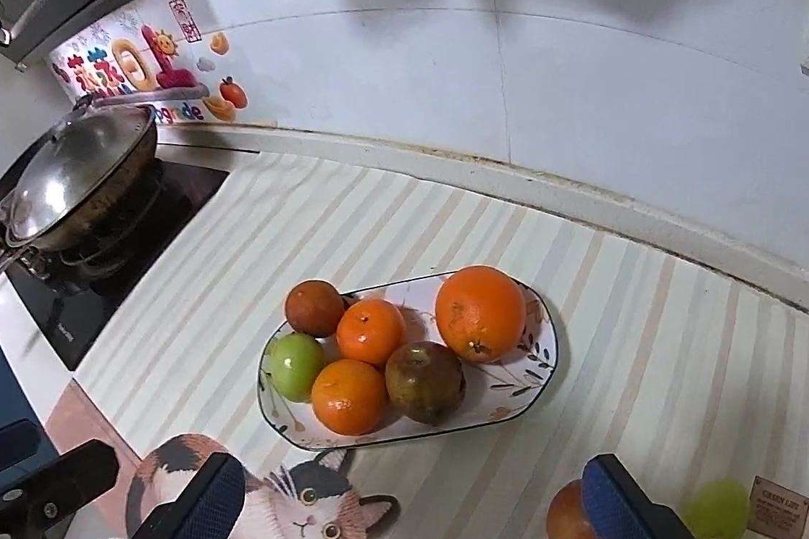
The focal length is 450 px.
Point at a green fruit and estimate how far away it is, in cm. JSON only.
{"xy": [295, 356], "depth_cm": 38.2}
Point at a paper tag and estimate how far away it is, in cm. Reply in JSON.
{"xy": [778, 514], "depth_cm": 27.2}
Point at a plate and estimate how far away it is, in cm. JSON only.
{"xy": [500, 390], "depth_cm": 38.2}
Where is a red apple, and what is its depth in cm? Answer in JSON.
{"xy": [573, 537], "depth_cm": 27.3}
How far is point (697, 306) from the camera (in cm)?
39.1
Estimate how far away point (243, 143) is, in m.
0.68
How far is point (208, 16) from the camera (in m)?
0.46
